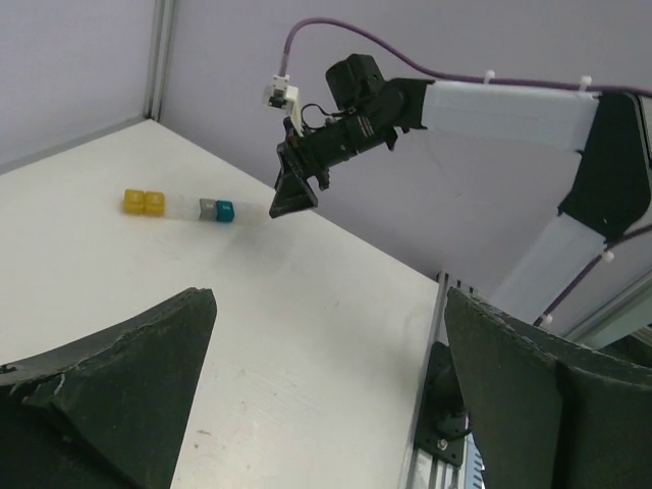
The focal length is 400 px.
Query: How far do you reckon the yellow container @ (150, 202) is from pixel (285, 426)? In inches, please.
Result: 15.7 in
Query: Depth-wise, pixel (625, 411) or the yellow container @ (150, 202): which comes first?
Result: pixel (625, 411)
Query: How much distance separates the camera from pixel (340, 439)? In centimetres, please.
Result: 49.6 cm
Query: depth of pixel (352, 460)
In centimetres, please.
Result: 48.3 cm
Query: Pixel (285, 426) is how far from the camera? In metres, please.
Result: 0.483 m
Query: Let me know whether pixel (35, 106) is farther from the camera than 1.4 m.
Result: no
